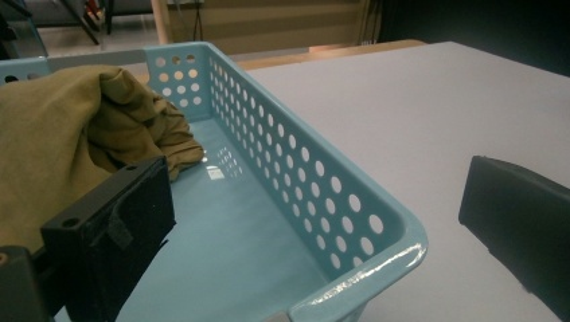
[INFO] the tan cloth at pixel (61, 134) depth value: 161 mm
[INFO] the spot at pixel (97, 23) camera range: 3135 mm
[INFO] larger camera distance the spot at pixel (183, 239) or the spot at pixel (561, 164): The spot at pixel (561, 164)
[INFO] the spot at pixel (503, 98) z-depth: 422 mm
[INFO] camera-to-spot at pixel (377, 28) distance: 1781 mm
